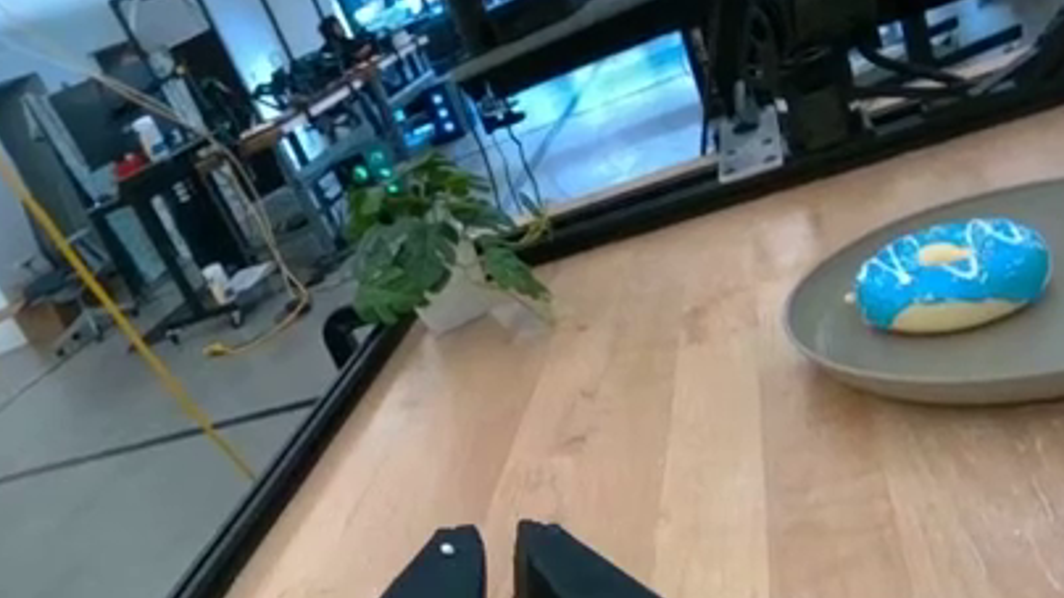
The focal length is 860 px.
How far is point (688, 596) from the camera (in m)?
0.341
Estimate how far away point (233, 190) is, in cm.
456.9
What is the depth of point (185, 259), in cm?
466.5
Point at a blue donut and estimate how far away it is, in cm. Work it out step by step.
Location: (957, 272)
Edges: (938, 224), (963, 327)
Size in pixels = √((963 − 938)² + (327 − 224)²) = 106 px
Real size ≈ 5.2 cm
Depth = focal length × real size ÷ size in pixels = 860 × 5.2 ÷ 106 = 42.2 cm
